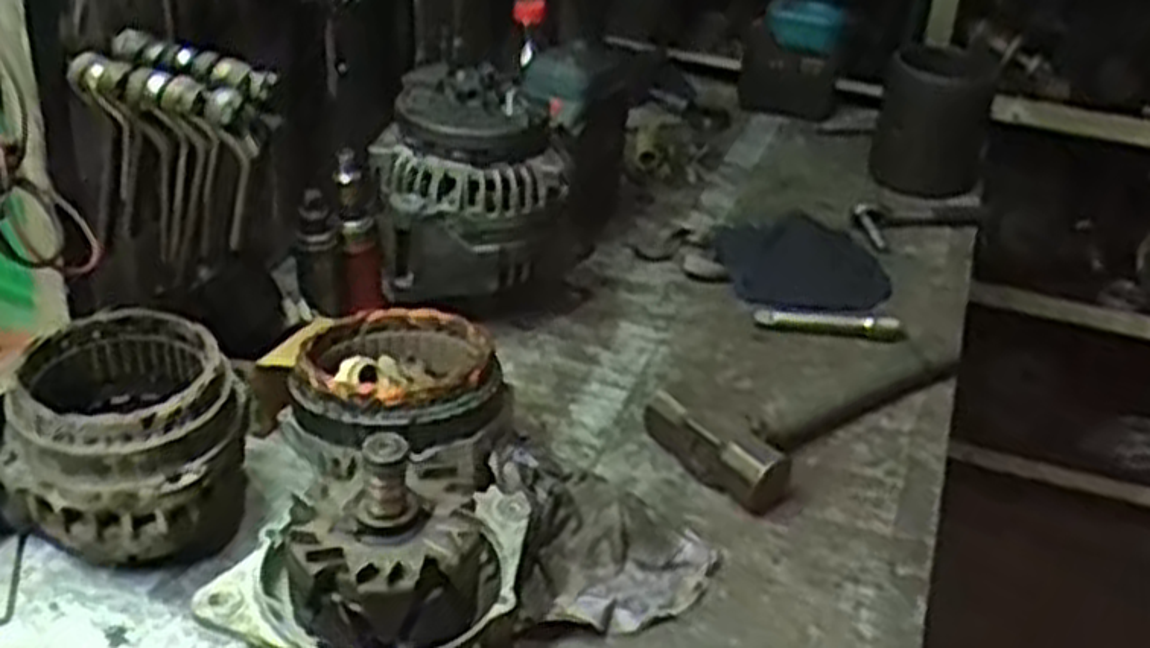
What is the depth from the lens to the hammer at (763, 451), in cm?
87.9
